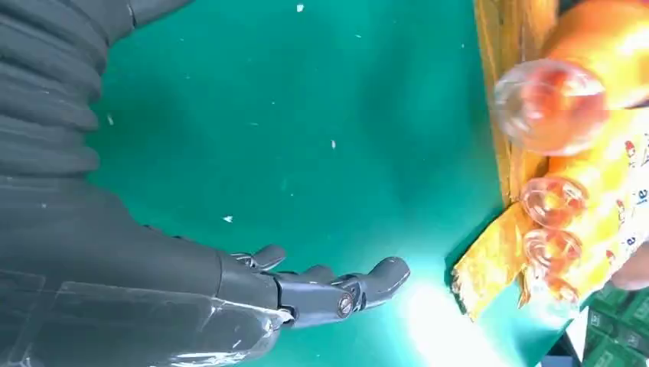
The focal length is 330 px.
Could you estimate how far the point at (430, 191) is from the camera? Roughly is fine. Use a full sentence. The camera is separated from the point at (430, 191) by 31 centimeters.
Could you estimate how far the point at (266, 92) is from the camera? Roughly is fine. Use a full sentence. The camera is separated from the point at (266, 92) by 20 centimeters.
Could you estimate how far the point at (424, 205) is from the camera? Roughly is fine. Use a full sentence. The camera is separated from the point at (424, 205) by 31 centimeters.
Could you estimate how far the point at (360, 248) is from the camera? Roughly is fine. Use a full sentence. The camera is separated from the point at (360, 248) by 28 centimeters.
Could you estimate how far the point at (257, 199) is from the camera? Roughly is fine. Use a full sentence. The camera is separated from the point at (257, 199) by 22 centimeters.
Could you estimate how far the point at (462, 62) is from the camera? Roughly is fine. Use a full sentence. The camera is separated from the point at (462, 62) by 27 centimeters.
